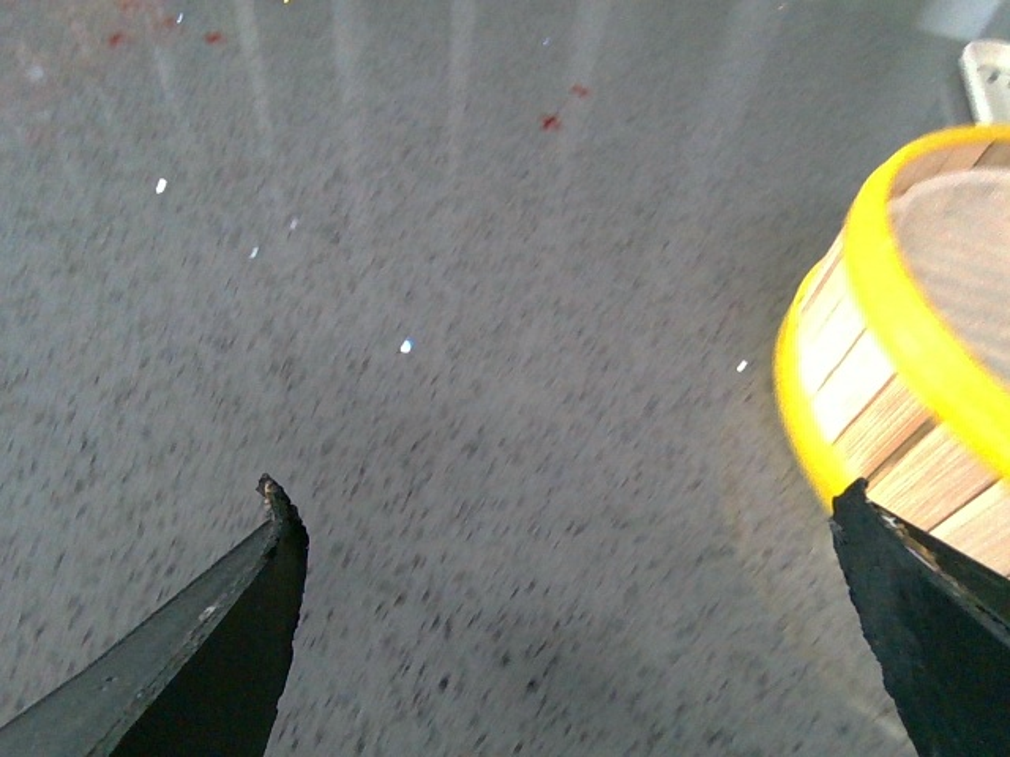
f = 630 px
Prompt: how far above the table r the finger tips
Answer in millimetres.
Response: 80 mm

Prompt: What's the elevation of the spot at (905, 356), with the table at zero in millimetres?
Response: 60 mm

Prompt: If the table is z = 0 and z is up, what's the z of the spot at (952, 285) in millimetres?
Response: 29 mm

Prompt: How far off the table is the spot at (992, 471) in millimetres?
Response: 54 mm

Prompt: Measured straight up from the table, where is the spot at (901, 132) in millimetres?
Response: 0 mm

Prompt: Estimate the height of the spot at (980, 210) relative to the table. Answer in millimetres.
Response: 39 mm

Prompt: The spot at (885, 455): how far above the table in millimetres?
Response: 33 mm

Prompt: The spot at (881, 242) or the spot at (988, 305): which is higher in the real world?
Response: the spot at (881, 242)

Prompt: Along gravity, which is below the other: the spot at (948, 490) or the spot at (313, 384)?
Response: the spot at (313, 384)

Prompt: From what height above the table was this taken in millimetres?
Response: 171 mm

